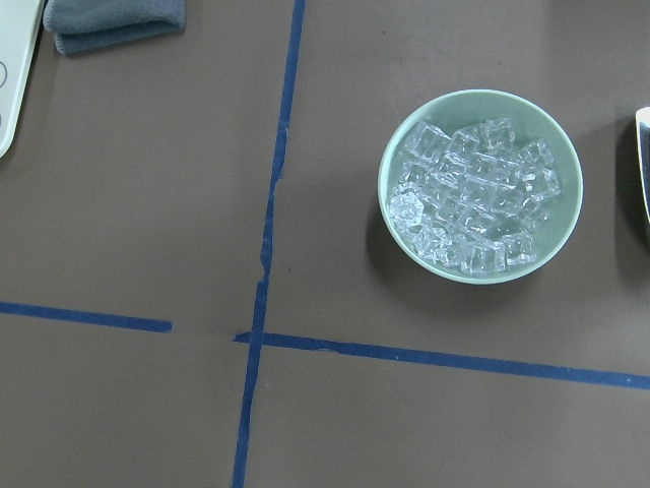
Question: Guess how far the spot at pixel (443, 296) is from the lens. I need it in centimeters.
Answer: 37.1 cm

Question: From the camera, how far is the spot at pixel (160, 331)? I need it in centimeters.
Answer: 39.0 cm

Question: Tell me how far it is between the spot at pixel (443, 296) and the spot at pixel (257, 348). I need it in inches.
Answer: 6.1 in

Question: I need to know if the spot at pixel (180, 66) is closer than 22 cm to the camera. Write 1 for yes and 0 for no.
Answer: 0

